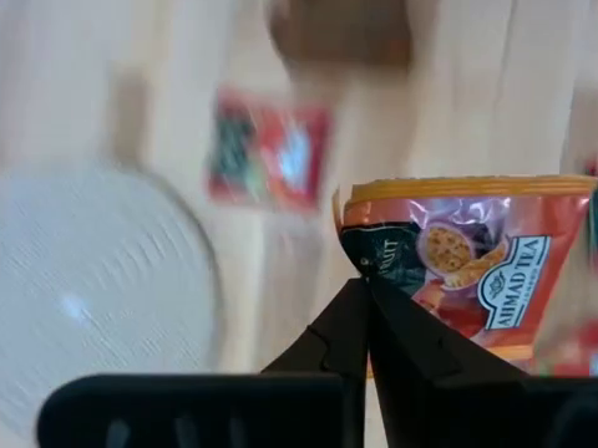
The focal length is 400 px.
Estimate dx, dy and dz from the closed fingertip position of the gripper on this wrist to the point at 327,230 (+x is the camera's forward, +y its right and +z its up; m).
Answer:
(0.147, -0.001, 0.016)

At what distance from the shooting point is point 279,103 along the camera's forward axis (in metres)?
0.263

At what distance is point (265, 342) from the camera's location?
0.858ft

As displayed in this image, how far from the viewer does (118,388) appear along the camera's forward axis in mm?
37

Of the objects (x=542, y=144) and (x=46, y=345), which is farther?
(x=46, y=345)

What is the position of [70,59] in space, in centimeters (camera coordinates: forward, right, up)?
(29.3, -15.8, 11.5)

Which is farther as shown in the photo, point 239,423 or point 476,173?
point 476,173

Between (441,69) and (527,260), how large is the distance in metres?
0.173

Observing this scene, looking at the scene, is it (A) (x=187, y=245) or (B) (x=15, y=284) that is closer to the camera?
(A) (x=187, y=245)

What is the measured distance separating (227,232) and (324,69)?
0.400 ft

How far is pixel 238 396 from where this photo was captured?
3.5cm

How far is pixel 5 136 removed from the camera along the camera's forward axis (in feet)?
0.989

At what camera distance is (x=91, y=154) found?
288 mm

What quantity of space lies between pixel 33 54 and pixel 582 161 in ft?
1.217

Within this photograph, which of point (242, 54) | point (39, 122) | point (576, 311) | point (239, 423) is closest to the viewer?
point (239, 423)

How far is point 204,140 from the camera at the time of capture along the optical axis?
273mm

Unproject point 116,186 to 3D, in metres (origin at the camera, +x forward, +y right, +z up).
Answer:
(0.276, -0.120, 0.025)

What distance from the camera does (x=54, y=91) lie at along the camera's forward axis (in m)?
0.295

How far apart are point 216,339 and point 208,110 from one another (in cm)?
15.0

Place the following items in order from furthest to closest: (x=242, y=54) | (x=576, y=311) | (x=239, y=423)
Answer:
(x=242, y=54) → (x=576, y=311) → (x=239, y=423)

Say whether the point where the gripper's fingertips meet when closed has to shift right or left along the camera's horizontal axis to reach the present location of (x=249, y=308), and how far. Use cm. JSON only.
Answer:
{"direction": "left", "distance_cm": 5.0}

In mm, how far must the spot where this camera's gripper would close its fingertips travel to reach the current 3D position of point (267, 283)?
160

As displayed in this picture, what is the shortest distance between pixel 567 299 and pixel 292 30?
23.8 cm

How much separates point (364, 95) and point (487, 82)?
0.075m

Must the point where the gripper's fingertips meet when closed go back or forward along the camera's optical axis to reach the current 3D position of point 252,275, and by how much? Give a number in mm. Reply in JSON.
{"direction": "forward", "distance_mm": 156}

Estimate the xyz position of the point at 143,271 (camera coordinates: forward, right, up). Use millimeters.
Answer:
(271, -100, -31)

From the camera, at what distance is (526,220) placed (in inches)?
4.08
